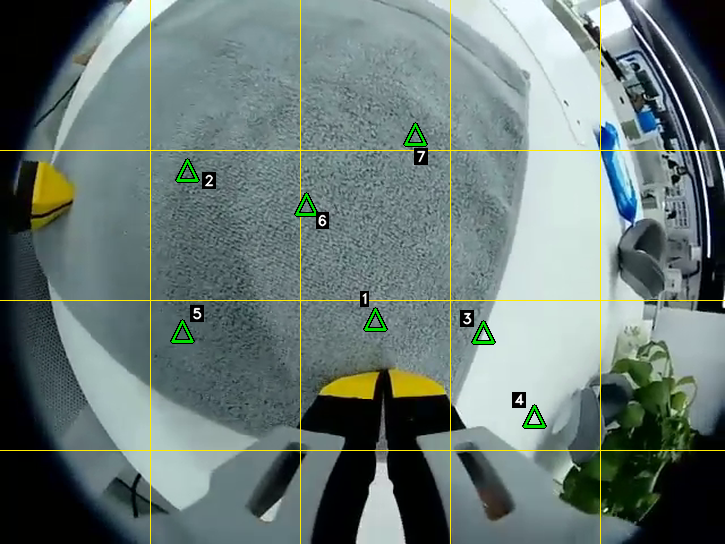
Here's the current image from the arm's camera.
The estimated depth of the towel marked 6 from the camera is 10.2 centimetres.
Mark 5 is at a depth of 8.5 centimetres.
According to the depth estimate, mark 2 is 8.4 centimetres from the camera.
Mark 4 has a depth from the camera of 17.6 centimetres.
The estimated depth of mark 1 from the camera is 11.2 centimetres.
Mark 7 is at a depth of 11.5 centimetres.
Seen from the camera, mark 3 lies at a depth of 13.7 centimetres.
